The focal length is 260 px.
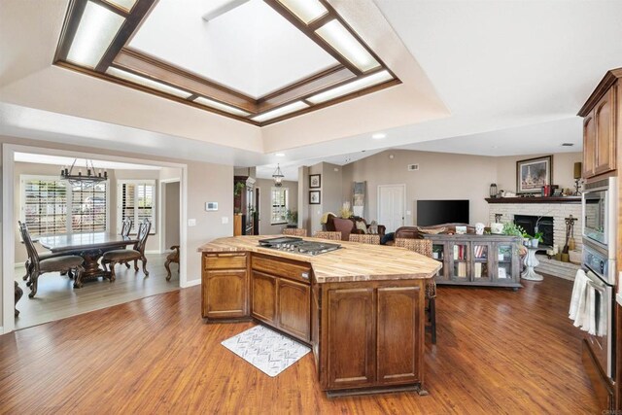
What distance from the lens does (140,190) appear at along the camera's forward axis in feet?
24.0

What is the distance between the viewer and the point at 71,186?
643 centimetres

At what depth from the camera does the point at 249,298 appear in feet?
10.1

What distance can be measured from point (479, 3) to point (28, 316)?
5.32 metres

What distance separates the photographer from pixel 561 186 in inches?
229

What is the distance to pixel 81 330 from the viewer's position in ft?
9.50

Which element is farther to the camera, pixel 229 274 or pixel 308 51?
pixel 229 274

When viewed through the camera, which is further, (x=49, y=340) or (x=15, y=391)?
(x=49, y=340)

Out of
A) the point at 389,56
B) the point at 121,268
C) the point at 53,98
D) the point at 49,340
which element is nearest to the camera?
the point at 389,56

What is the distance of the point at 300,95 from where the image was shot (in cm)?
286

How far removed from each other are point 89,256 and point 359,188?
795 centimetres

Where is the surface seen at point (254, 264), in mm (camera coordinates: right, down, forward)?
(-667, 672, 2994)

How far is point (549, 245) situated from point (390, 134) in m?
5.61

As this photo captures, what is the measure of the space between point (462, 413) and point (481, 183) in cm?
713

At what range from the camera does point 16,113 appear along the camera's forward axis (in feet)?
7.24

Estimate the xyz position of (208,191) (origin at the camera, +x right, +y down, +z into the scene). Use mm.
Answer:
(-1883, -286, 4691)

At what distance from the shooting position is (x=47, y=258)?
13.4ft

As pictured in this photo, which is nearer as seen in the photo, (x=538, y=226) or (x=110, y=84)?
(x=110, y=84)

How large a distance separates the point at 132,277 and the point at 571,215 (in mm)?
9126

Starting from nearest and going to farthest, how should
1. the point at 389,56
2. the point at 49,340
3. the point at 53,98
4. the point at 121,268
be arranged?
1. the point at 389,56
2. the point at 53,98
3. the point at 49,340
4. the point at 121,268

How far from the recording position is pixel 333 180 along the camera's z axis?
969 cm

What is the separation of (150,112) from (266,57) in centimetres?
136

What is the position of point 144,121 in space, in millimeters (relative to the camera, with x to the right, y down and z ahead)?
(-1742, -894, 2670)
